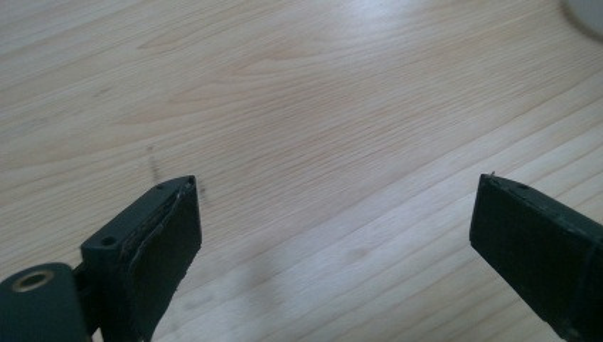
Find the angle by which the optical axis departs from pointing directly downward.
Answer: 26°
